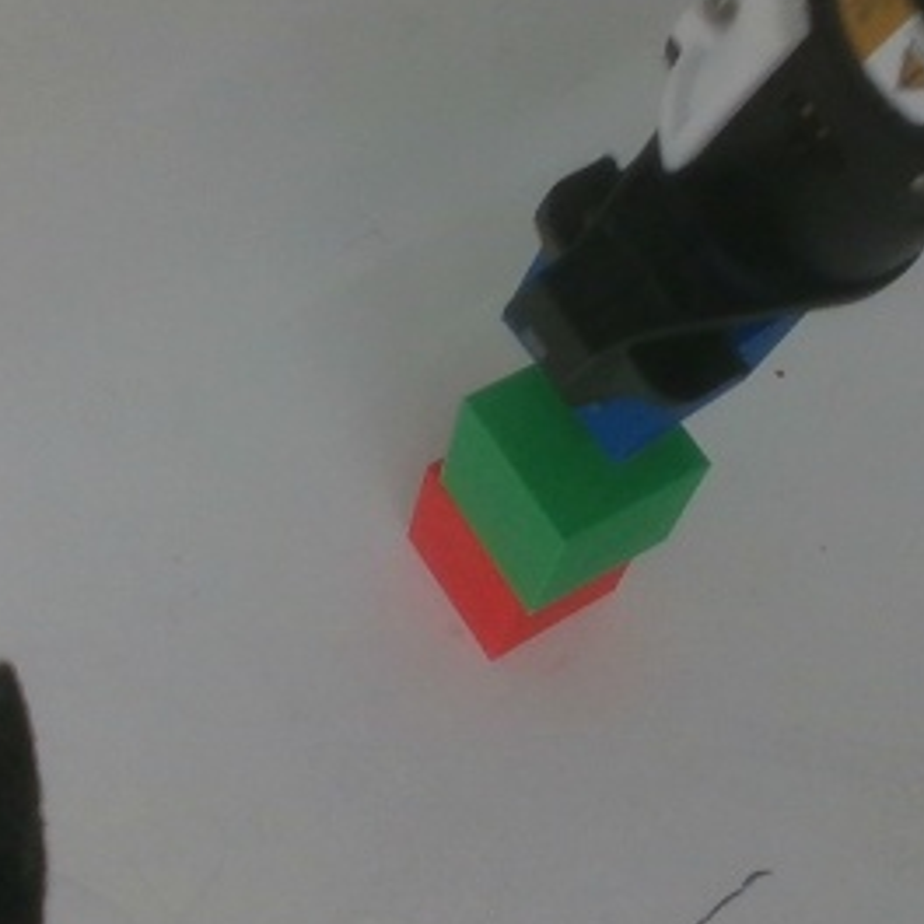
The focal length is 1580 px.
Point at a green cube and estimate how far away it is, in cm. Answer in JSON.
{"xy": [572, 509], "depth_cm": 42.2}
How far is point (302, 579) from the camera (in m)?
0.505
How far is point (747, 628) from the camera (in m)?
0.516
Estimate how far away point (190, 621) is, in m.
0.493
